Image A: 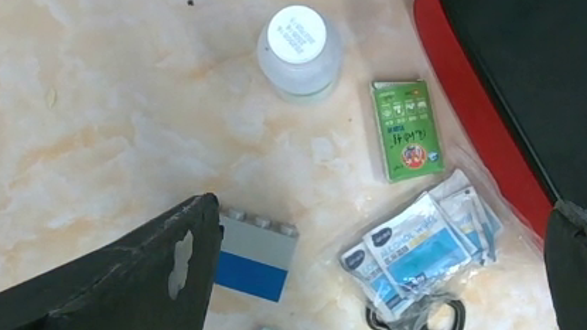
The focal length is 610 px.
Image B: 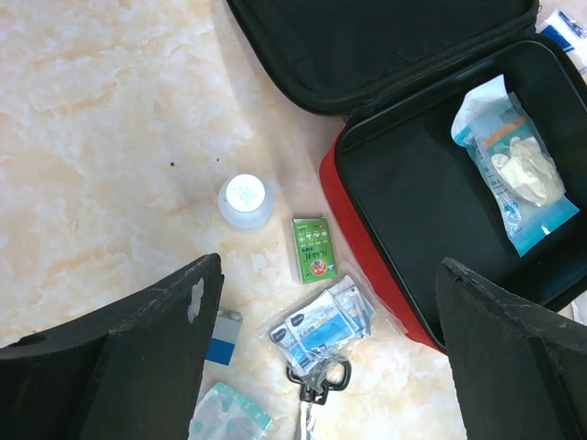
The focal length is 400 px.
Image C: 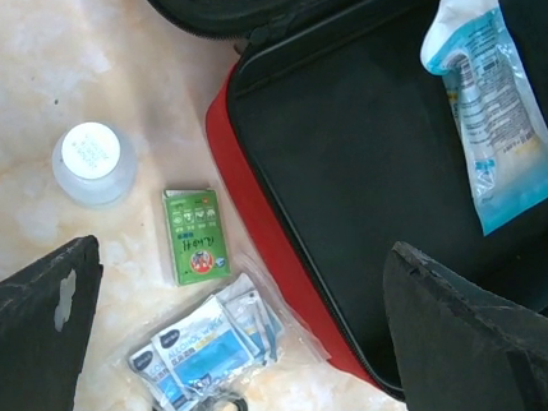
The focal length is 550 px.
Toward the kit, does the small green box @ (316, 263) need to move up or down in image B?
Up.

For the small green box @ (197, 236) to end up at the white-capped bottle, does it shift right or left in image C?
Left.

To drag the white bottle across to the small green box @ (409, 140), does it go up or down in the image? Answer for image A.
Down.

